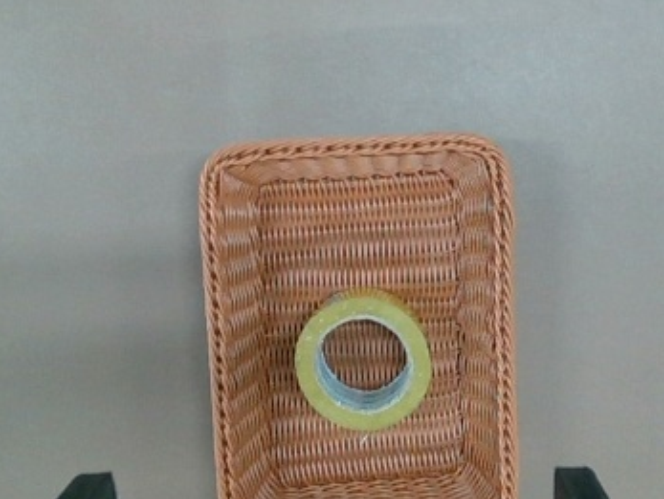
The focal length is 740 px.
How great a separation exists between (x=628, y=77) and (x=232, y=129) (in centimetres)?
33.7

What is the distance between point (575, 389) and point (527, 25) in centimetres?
31.7

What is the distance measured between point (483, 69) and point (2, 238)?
43.7 cm

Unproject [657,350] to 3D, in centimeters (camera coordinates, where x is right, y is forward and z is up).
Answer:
(28.5, 63.2, -8.9)

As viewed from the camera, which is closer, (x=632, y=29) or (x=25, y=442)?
(x=632, y=29)

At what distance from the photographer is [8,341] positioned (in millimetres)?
672

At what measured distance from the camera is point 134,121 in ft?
2.087

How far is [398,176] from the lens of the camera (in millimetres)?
627

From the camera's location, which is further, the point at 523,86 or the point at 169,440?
the point at 169,440

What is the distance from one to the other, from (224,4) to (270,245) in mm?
206

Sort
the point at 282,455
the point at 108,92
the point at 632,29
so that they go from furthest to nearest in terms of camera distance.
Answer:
the point at 282,455 → the point at 108,92 → the point at 632,29

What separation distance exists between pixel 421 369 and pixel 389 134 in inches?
7.78

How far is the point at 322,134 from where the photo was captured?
62.8 cm

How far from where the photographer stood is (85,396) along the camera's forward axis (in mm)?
675

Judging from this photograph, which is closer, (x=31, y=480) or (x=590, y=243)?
(x=590, y=243)

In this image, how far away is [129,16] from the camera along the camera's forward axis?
2.043 feet

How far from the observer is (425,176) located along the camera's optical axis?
625mm

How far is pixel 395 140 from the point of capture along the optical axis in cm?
56.7

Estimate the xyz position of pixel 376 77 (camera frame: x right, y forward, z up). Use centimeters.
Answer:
(3.7, 61.5, 14.5)

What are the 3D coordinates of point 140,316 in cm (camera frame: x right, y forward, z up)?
(-16.5, 66.2, -5.8)

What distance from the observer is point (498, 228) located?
0.565m

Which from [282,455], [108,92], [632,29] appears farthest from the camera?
[282,455]

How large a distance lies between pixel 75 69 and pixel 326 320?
0.980 ft
